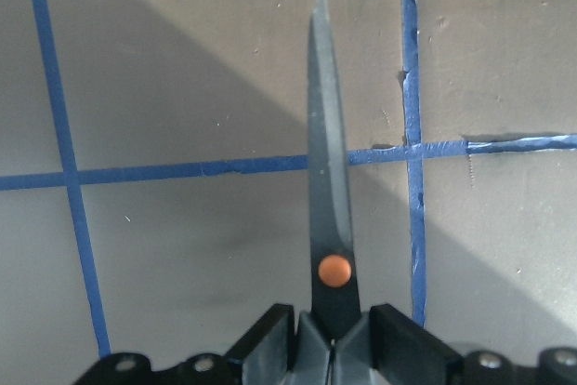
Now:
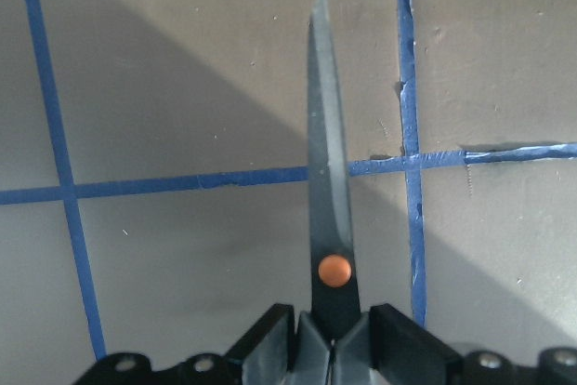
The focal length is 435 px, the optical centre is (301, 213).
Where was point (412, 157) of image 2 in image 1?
[414, 147]
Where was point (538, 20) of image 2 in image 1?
[542, 11]
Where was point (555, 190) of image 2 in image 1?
[556, 181]
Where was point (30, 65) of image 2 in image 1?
[34, 51]
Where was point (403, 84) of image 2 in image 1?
[406, 73]
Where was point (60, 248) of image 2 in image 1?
[63, 234]
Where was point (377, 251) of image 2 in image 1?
[378, 240]
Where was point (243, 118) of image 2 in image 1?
[246, 106]
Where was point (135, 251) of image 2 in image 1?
[137, 238]
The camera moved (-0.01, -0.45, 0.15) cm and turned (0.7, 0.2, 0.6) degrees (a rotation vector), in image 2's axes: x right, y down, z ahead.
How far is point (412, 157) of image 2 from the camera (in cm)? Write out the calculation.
Match in image 1: (414, 147)
Lens distortion: small
Corrected for the turn = (414, 147) rotated by (-0.7, -0.2, -0.6) degrees = (412, 151)
Shift in y = 151 - 157 = -6 px, too small to triangulate
Depth ≈ 29.4 cm
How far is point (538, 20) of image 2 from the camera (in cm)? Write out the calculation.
Match in image 1: (542, 11)
Lens distortion: small
Corrected for the turn = (542, 11) rotated by (-0.7, -0.2, -0.6) degrees = (537, 15)
Shift in y = 15 - 20 = -5 px, too small to triangulate
Depth ≈ 27.7 cm
